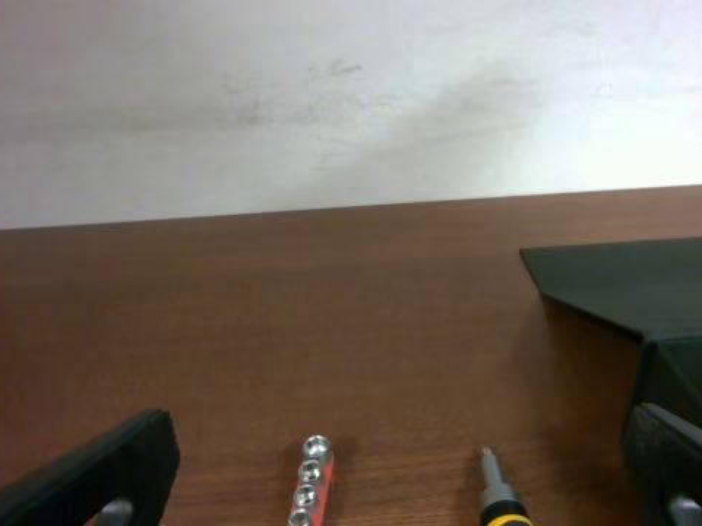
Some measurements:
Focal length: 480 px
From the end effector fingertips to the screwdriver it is 6.8 in.
